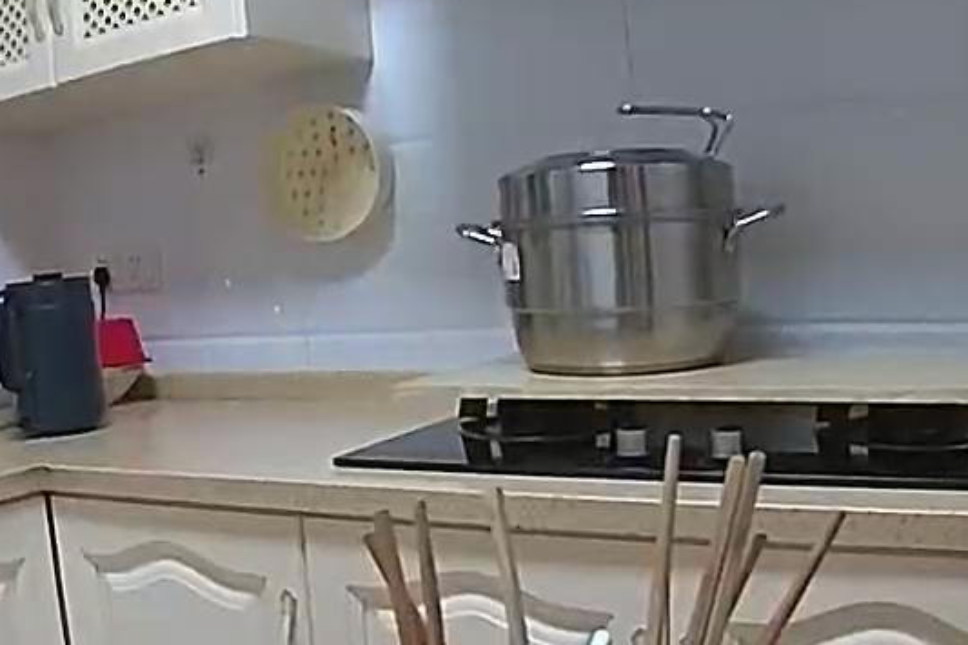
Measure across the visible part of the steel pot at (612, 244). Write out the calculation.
Real span ≈ 29.7 cm
Edge pixels: (512, 322), (736, 194)
Span in the image = √((736 − 512)² + (322 − 194)²) = 258 px
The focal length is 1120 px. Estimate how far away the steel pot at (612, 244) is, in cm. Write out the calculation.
Distance = focal length × real span / span in the image = 1120 × 29.7 / 258 = 128.9 cm
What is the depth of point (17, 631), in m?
1.39
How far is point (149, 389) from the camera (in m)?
2.06
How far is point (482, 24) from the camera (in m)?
1.60
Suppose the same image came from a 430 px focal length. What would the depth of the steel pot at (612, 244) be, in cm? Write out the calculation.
Distance = focal length × real span / span in the image = 430 × 29.7 / 258 = 49.5 cm
